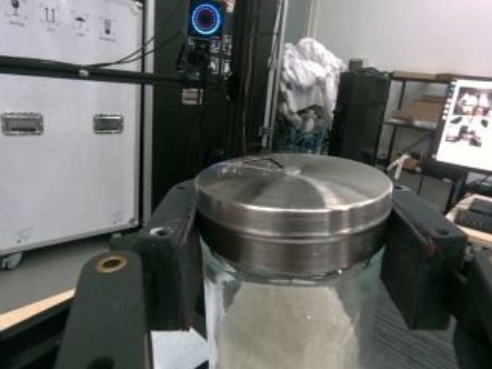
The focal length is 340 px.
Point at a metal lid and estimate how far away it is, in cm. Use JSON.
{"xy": [294, 208], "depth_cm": 7.0}
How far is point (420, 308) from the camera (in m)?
0.074
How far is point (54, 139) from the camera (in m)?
1.623
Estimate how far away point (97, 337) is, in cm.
4.9
